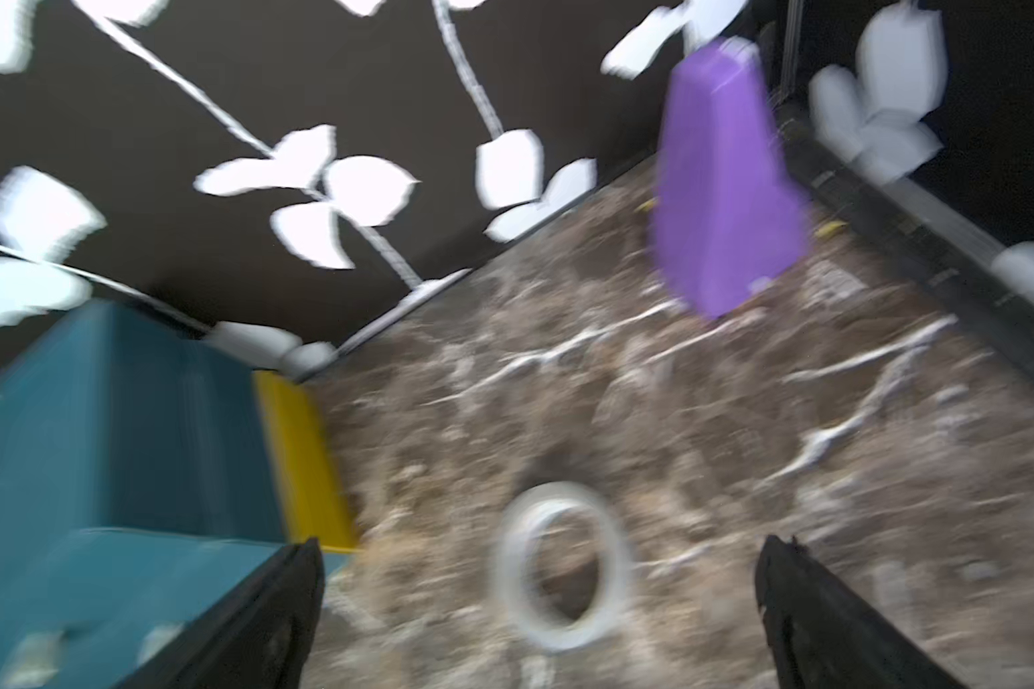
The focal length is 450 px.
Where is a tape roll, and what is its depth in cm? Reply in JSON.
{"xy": [547, 501], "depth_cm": 34.4}
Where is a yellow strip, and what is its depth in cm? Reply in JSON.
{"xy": [315, 512], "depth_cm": 41.6}
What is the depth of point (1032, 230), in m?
0.336
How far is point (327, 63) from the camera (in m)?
0.360
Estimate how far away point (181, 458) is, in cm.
33.7
